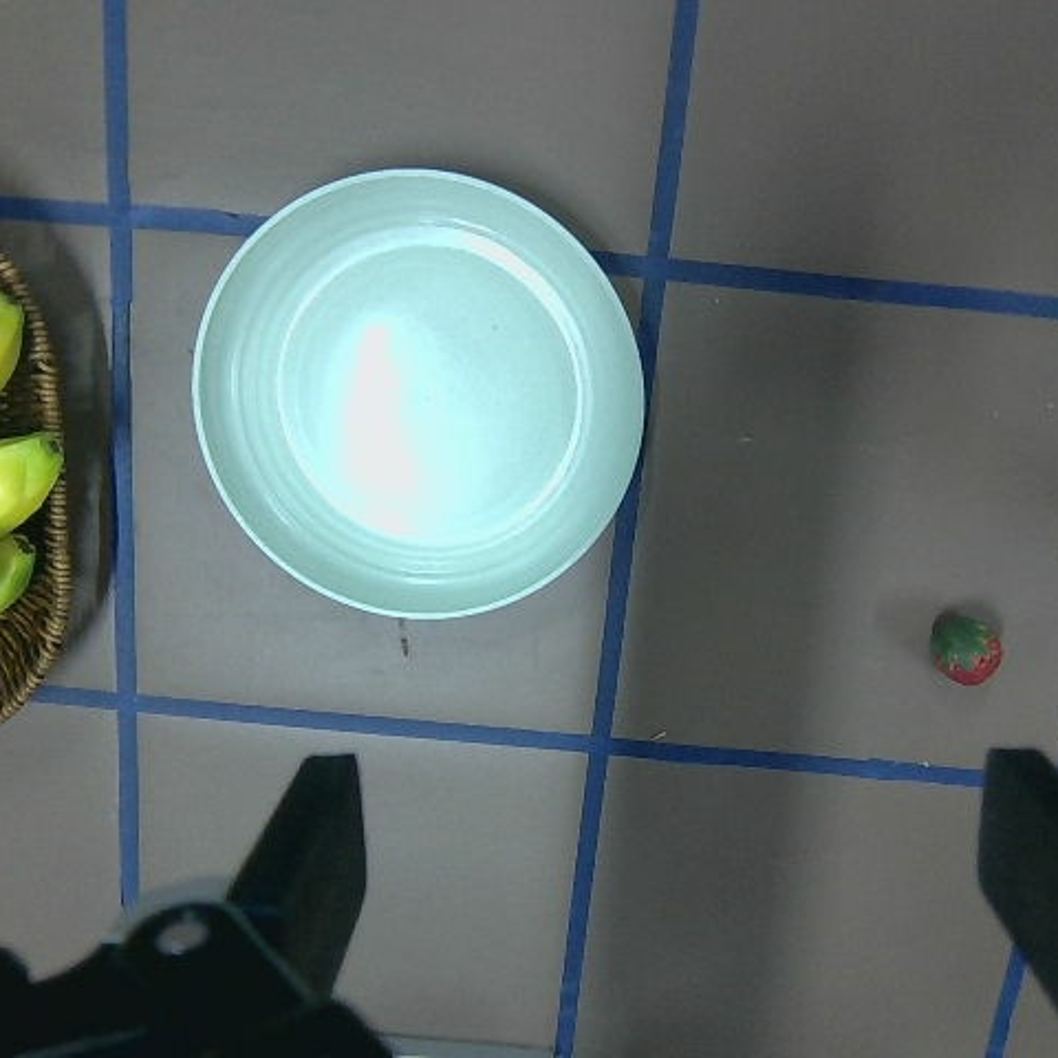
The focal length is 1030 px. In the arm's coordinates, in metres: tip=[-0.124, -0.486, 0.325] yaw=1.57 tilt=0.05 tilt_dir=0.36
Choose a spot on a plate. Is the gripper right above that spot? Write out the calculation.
Plate: at (417, 402)
Going straight down, the gripper lands at: (625, 442)
Offset right in the image ≈ -0.093 m
Offset up in the image ≈ 0.018 m
Image right, in the arm's axes = (cos(yaw), sin(yaw)) = (cos(1.57), sin(1.57)) = (0.001, 1.000)
Image up, in the arm's axes = (-sin(yaw), cos(yaw)) = (-1.000, 0.001)
Move = offset right · image right + offset up · image up = -0.093 · (0.001, 1.000) + 0.018 · (-1.000, 0.001) = (-0.018, -0.093) m
Goal = tip + move = (-0.124, -0.486) + (-0.018, -0.093) = (-0.142, -0.579) m
Distance to move = √((-0.018)² + (-0.093)²) = 0.095 m
Lined up (within 0.02 m)? 0.095 ≥ 0.02, so no
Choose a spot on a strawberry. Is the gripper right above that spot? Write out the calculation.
Strawberry: at (966, 649)
Going straight down, the gripper lands at: (625, 442)
Offset right in the image ≈ 0.156 m
Offset up in the image ≈ -0.098 m
Image right, in the arm's axes = (cos(yaw), sin(yaw)) = (cos(1.57), sin(1.57)) = (0.001, 1.000)
Image up, in the arm's axes = (-sin(yaw), cos(yaw)) = (-1.000, 0.001)
Move = offset right · image right + offset up · image up = 0.156 · (0.001, 1.000) + (-0.098) · (-1.000, 0.001) = (0.098, 0.156) m
Goal = tip + move = (-0.124, -0.486) + (0.098, 0.156) = (-0.026, -0.330) m
Distance to move = √(0.098² + 0.156²) = 0.184 m
Lined up (within 0.02 m)? 0.184 ≥ 0.02, so no
